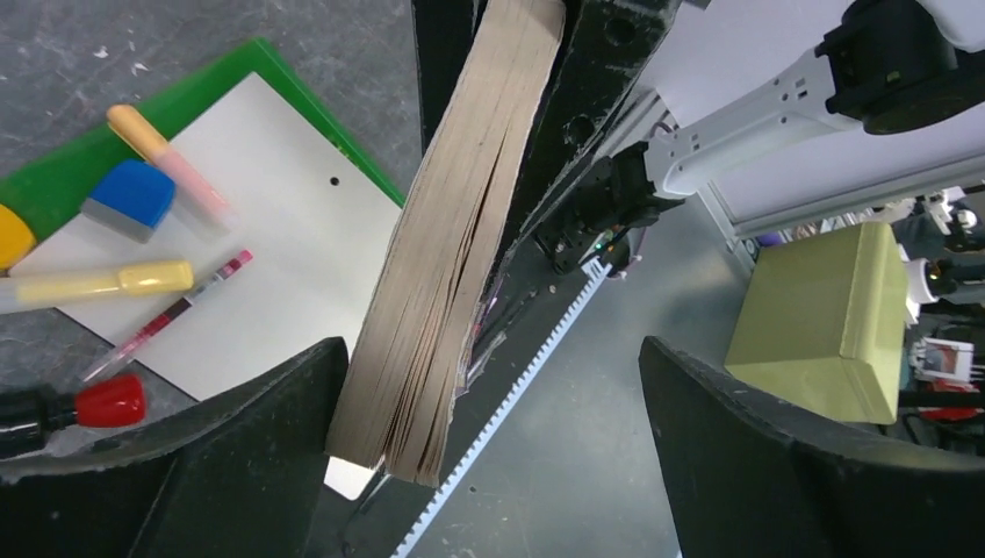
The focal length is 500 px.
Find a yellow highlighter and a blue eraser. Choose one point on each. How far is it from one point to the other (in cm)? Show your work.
Yellow highlighter: at (42, 291), depth ≈ 33.6 cm
Blue eraser: at (128, 202), depth ≈ 36.0 cm
Gap in the image plane ≈ 7.5 cm
Depth gap = 36.0 − 33.6 = 2.4 cm
Straight-line distance = √(gap in the image plane² + depth gap²) = √(7.5² + 2.4²) = 7.9 cm
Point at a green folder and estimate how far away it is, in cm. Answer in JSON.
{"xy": [45, 191], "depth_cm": 35.9}
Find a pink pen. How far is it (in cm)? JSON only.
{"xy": [131, 127], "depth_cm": 36.9}
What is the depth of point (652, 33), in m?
0.120
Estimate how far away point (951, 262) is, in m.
1.143
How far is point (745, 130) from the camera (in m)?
0.451
